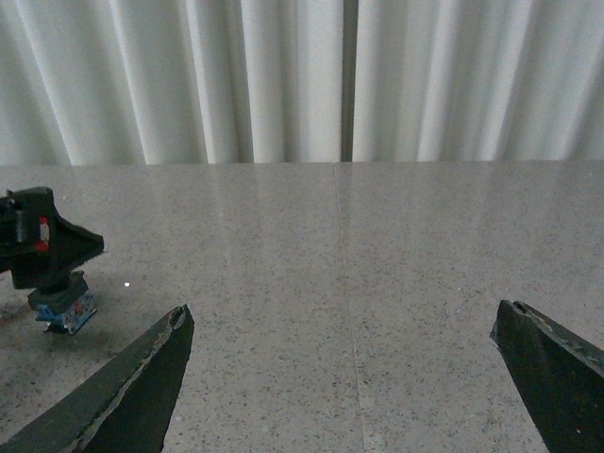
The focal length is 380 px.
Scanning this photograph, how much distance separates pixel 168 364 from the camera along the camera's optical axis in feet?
0.278

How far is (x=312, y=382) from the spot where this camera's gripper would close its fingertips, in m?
0.198

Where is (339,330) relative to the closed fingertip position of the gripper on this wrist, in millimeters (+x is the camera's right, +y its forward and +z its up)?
(24, 221, -63)

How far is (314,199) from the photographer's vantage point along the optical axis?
0.541 metres

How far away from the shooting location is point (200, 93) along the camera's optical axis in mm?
639

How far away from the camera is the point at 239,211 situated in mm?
513

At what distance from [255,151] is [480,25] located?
1.403ft

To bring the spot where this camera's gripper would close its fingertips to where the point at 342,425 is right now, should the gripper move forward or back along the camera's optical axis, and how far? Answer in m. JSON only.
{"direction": "forward", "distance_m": 0.148}

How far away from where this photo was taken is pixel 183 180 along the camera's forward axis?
1.993ft

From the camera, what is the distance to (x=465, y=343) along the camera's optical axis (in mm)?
307

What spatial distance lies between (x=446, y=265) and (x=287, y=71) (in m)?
0.430

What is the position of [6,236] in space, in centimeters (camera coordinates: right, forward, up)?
(-20.4, 25.6, -0.4)

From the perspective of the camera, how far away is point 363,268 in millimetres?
398

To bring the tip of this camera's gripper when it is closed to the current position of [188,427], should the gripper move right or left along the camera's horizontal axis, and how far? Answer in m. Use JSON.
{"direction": "left", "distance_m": 0.084}

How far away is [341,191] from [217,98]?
276 millimetres

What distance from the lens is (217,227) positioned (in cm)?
47.5

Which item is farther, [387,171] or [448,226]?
[387,171]

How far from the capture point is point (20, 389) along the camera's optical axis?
0.902 feet

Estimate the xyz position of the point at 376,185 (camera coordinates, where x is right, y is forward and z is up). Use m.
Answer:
(0.114, 0.580, 0.070)

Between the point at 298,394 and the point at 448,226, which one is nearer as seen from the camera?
the point at 298,394

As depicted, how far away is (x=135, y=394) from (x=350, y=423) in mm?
213

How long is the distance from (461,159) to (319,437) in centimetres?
61.7

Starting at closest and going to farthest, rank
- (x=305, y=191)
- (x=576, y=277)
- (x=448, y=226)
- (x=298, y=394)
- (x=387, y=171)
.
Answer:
(x=298, y=394) < (x=576, y=277) < (x=448, y=226) < (x=305, y=191) < (x=387, y=171)

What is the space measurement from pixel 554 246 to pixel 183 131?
0.618m

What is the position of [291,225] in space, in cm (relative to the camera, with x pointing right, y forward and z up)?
(-1.4, 48.0, 0.8)

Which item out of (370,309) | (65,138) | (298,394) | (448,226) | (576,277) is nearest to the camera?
(298,394)

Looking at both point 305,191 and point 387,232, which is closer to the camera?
point 387,232
